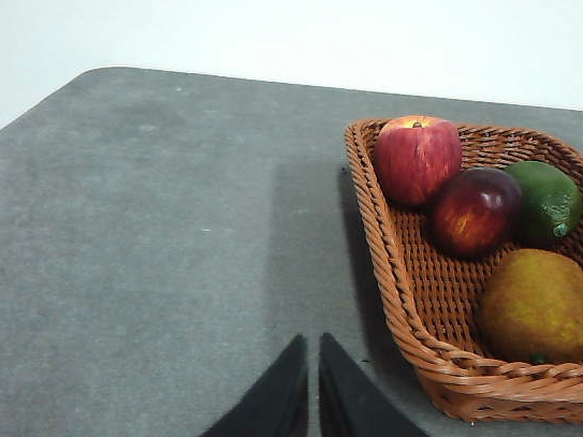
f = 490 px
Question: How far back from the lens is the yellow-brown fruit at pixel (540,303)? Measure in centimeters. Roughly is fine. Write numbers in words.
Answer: Twenty-four centimetres

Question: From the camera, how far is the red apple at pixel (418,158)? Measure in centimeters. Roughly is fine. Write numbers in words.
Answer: Thirty-six centimetres

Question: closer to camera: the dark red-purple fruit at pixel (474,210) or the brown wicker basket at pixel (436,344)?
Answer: The brown wicker basket

